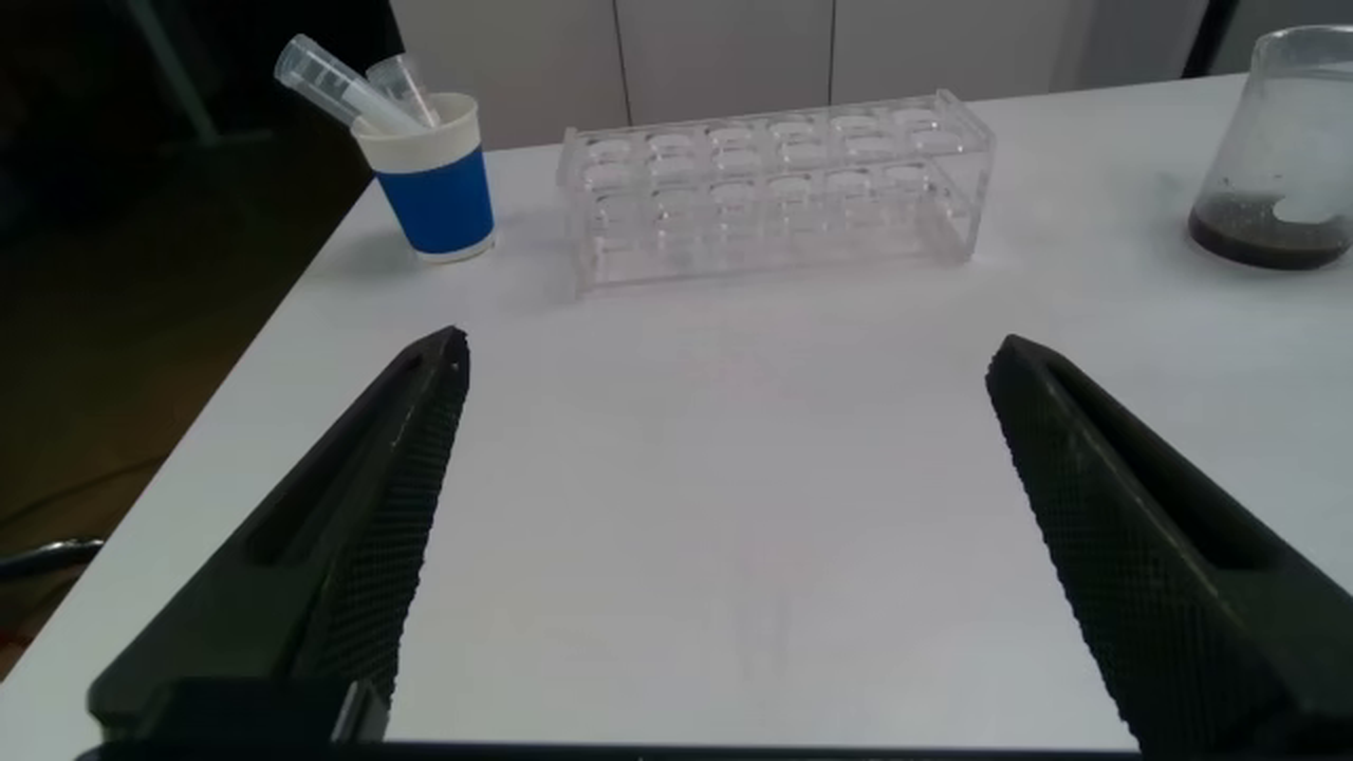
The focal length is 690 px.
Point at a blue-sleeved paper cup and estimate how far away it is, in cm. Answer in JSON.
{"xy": [430, 165], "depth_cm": 41.6}
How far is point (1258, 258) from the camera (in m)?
0.369
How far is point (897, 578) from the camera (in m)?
0.253
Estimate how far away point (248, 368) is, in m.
0.395
